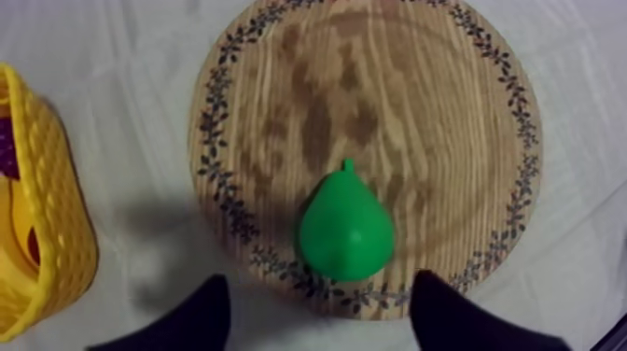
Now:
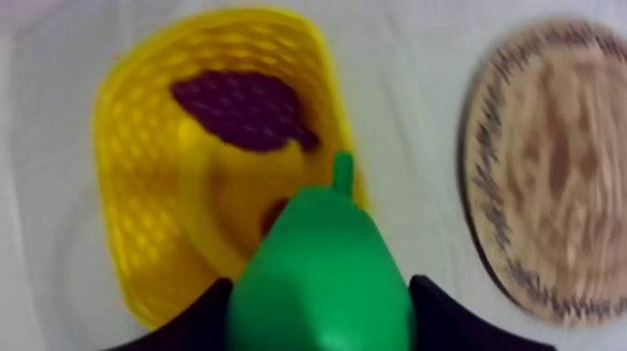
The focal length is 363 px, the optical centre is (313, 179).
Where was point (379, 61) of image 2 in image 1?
[113, 77]
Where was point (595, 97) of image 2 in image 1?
[364, 46]
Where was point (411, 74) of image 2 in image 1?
[140, 81]
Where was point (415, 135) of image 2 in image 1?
[146, 141]
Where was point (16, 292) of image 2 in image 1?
out of view
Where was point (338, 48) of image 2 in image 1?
[82, 75]
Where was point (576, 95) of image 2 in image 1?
[334, 50]
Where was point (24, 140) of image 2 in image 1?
out of view
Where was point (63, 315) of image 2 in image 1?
out of view
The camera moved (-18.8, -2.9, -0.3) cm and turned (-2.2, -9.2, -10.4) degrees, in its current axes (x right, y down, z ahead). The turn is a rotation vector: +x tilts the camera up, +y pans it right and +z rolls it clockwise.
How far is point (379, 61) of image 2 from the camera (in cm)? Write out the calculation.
In image 1: (113, 77)
Lens distortion: too large to triangulate
Estimated depth ~ 33.1 cm
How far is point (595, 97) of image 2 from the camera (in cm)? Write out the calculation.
In image 1: (364, 46)
Lens distortion: too large to triangulate
Estimated depth ~ 29.3 cm
